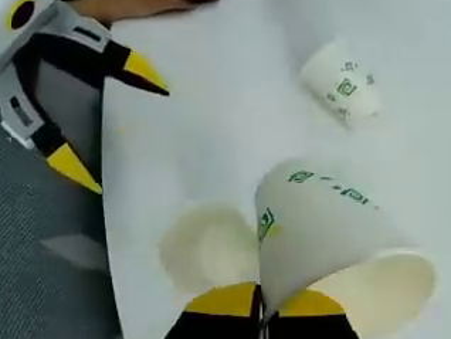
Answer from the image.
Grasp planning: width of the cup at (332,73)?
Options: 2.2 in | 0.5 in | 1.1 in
2.2 in

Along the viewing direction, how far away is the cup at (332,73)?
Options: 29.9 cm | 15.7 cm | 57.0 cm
29.9 cm

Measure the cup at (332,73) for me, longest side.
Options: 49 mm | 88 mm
88 mm

